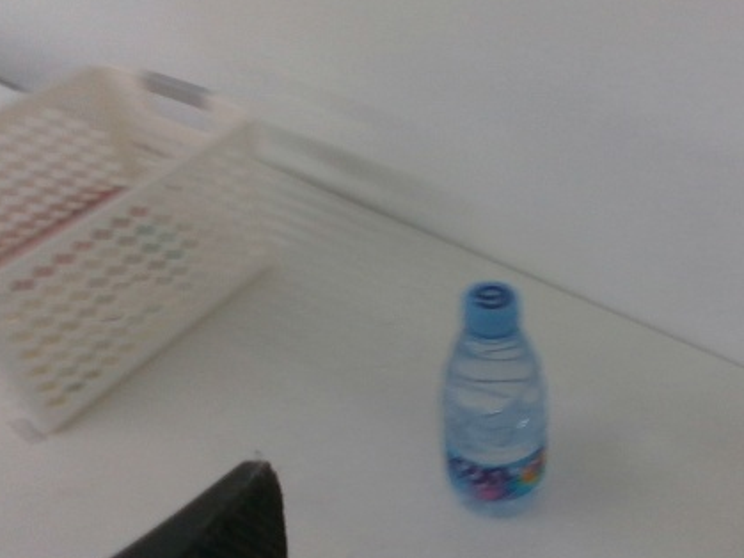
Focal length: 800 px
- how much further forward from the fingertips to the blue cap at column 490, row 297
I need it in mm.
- Estimated 293 mm.
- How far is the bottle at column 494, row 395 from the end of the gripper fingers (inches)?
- Approximately 12.8 in.
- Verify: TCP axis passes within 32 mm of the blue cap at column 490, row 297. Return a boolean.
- false
